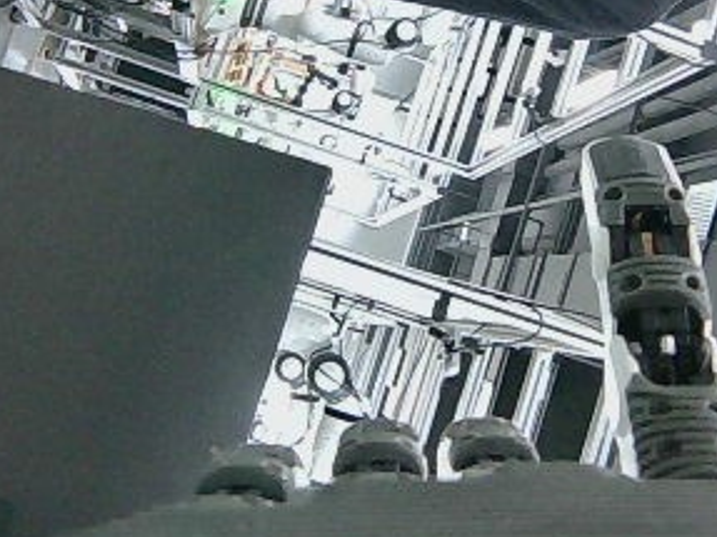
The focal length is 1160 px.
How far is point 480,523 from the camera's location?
90mm

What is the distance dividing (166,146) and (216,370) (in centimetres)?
11.7

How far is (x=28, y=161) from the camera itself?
0.595 m

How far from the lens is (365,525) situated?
90 millimetres

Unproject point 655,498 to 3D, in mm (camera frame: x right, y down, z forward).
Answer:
(24, 18, 94)

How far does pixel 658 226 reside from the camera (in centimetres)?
20.5

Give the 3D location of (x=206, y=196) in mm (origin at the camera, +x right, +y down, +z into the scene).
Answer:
(-78, -37, 596)

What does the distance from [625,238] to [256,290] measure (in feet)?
1.321

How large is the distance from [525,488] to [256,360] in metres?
0.504

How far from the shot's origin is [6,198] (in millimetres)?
593

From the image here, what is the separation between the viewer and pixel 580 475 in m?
0.097

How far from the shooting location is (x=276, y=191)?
598mm

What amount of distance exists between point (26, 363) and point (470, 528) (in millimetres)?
527

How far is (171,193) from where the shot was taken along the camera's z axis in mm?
596

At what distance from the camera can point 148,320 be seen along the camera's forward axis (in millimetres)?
591

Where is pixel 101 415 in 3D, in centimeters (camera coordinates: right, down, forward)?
(-12.6, 7.2, 58.6)
